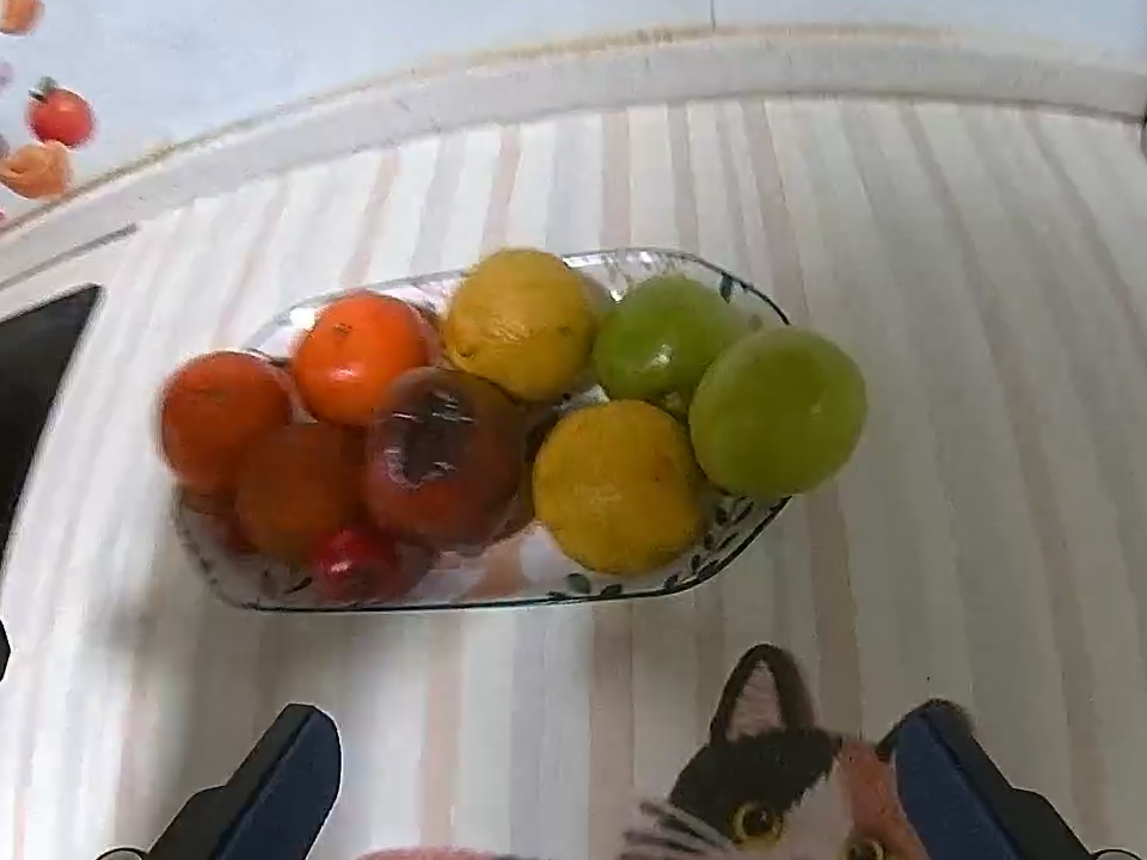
### From what you can see, is the dark bruised fruit @ <443, 438> too wide to fit between fingers opened to 0.1 m? Yes or no?
no

### Using the wrist camera's axes, express the position of the patterned fruit plate @ <523, 567> relative to the dark bruised fruit @ <443, 438> as left/right, up/down and forward/back distances. [m]
right 0.021 m; down 0.045 m; forward 0.039 m

